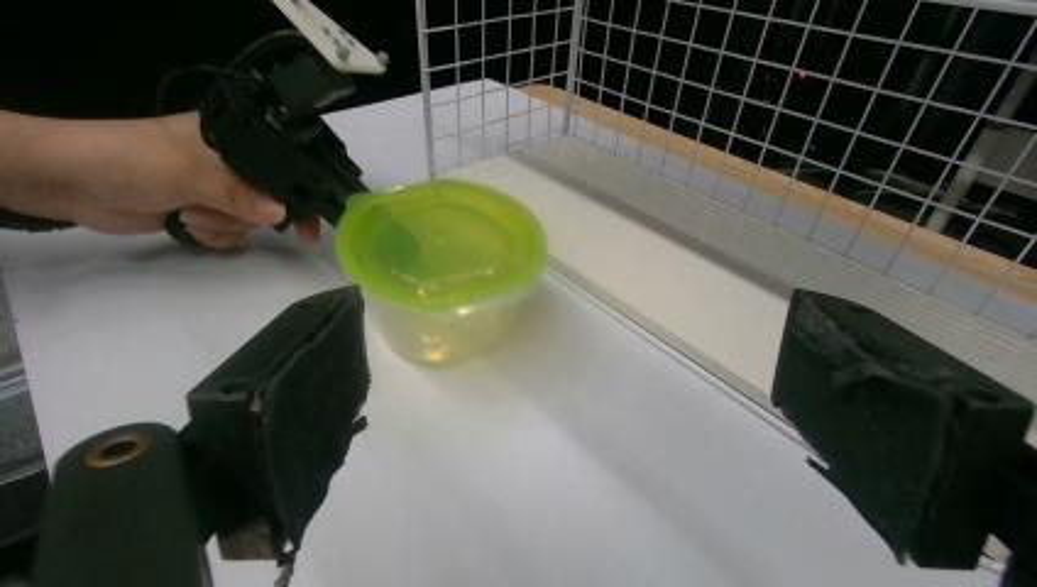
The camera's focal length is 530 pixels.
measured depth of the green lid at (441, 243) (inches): 12
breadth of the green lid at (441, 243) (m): 0.11
